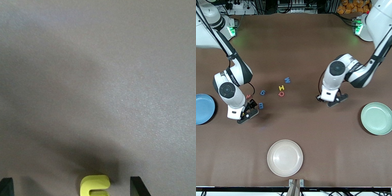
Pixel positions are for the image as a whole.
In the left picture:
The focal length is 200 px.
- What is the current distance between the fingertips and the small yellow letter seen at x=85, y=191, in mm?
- The gap is 15 millimetres.
